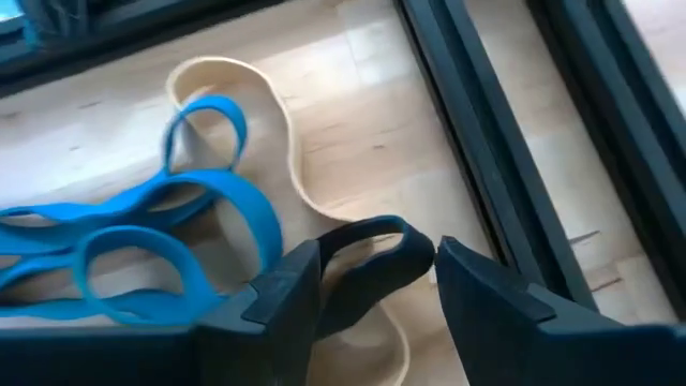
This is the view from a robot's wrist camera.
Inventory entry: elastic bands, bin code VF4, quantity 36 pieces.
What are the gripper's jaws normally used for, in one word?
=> Grasping
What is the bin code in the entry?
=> Bin code VF4
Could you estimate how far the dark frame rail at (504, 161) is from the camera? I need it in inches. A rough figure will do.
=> 5 inches
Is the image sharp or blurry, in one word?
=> Blurry
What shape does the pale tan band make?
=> It makes a wavy, curving line.
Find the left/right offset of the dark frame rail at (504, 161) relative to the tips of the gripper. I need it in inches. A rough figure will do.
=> right 2 inches
